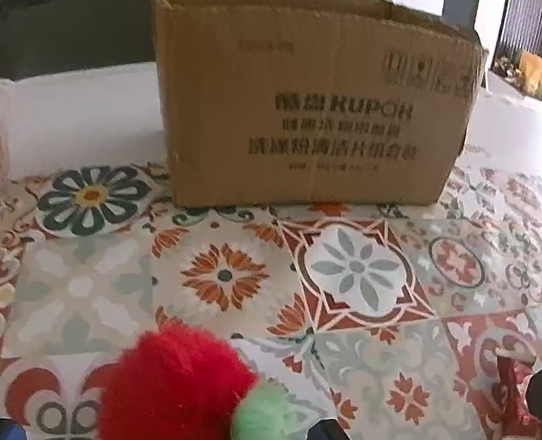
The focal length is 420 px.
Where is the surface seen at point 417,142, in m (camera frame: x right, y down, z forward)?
(0.116, -0.064, 0.308)

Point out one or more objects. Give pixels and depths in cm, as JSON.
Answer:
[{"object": "cardboard box", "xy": [313, 100], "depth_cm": 26.9}, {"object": "red snack packet", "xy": [509, 396], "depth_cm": 20.8}]

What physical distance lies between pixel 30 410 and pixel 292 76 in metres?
0.249

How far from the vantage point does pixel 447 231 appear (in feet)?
1.110

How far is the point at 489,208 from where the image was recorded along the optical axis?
1.262ft

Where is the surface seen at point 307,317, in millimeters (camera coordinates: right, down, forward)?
(23, 58, 247)

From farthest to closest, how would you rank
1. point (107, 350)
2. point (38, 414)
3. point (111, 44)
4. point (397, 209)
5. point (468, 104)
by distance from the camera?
point (111, 44) > point (397, 209) > point (468, 104) > point (107, 350) > point (38, 414)

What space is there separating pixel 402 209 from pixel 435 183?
0.127 ft

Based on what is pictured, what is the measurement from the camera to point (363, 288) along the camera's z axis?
0.272 metres

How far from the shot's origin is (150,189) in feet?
1.075

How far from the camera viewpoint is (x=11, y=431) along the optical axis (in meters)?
0.082

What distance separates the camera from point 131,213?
302 mm

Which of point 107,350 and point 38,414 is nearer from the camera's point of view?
point 38,414

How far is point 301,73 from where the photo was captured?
0.254 meters

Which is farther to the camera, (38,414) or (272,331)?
(272,331)

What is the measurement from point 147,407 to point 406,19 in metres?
0.396

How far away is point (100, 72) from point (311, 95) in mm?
409

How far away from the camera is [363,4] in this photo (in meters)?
0.368
